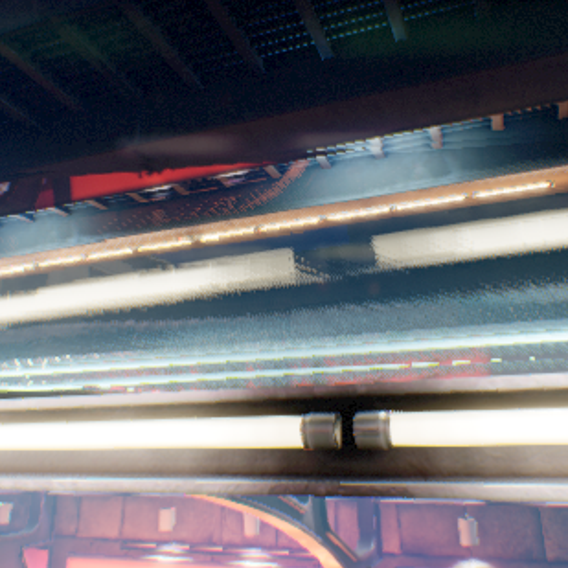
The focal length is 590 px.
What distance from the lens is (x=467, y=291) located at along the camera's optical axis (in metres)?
32.8

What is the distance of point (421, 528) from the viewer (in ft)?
37.1

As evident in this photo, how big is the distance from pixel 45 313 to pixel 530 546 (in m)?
38.4

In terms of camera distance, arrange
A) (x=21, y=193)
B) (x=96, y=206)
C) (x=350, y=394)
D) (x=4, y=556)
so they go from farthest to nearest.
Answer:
(x=96, y=206), (x=21, y=193), (x=4, y=556), (x=350, y=394)

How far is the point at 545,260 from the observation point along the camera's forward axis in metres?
30.9

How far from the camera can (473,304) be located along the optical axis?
1283 inches

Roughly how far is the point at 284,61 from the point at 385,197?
651 cm

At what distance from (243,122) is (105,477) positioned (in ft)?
41.9

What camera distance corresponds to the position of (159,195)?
21.1 meters

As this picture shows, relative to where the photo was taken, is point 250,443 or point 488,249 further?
point 488,249

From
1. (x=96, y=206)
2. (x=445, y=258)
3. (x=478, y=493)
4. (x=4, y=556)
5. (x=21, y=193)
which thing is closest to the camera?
(x=478, y=493)

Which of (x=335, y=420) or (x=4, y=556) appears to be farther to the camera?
(x=4, y=556)

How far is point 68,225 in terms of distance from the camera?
2238 cm

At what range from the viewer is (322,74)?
13261 millimetres

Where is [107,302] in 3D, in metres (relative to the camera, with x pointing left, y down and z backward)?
(12.13, 1.01, -40.84)

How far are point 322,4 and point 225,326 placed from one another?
28.0 m

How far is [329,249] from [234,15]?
23.8m

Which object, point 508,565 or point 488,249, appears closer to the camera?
point 508,565

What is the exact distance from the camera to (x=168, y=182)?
21004 millimetres

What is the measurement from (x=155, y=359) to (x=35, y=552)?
2487cm

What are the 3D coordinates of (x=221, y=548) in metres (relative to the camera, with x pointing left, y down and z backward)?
(1.26, 5.16, -12.57)

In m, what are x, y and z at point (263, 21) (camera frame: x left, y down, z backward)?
(0.46, -5.91, -12.47)

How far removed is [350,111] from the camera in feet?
43.8
